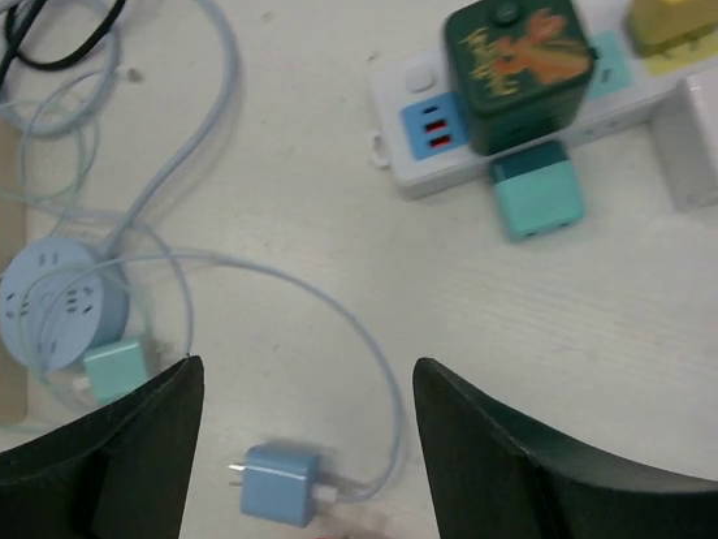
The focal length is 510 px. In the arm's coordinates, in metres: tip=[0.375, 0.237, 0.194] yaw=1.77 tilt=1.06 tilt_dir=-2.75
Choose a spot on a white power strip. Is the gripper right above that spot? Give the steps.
White power strip: at (621, 99)
Spot straight below the gripper: (402, 379)
Offset right in the picture ≈ 0.124 m
Offset up in the picture ≈ 0.144 m
Picture right, in the arm's axes = (cos(yaw), sin(yaw)) = (cos(1.77), sin(1.77)) = (-0.198, 0.980)
Picture up, in the arm's axes = (-sin(yaw), cos(yaw)) = (-0.980, -0.198)
Move = offset right · picture right + offset up · picture up = 0.124 · (-0.198, 0.980) + 0.144 · (-0.980, -0.198) = (-0.166, 0.093) m
Goal = tip + move = (0.375, 0.237) + (-0.166, 0.093) = (0.209, 0.330) m
Distance to move = √((-0.166)² + 0.093²) = 0.190 m
Lined up (within 0.02 m)? 0.190 ≥ 0.02, so no
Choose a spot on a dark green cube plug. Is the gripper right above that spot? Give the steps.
Dark green cube plug: at (519, 54)
Spot straight below the gripper: (402, 379)
Offset right in the picture ≈ 0.070 m
Offset up in the picture ≈ 0.142 m
Picture right, in the arm's axes = (cos(yaw), sin(yaw)) = (cos(1.77), sin(1.77)) = (-0.198, 0.980)
Picture up, in the arm's axes = (-sin(yaw), cos(yaw)) = (-0.980, -0.198)
Move = offset right · picture right + offset up · picture up = 0.070 · (-0.198, 0.980) + 0.142 · (-0.980, -0.198) = (-0.153, 0.040) m
Goal = tip + move = (0.375, 0.237) + (-0.153, 0.040) = (0.222, 0.277) m
Distance to move = √((-0.153)² + 0.040²) = 0.158 m
Lined up (within 0.02 m)? 0.158 ≥ 0.02, so no
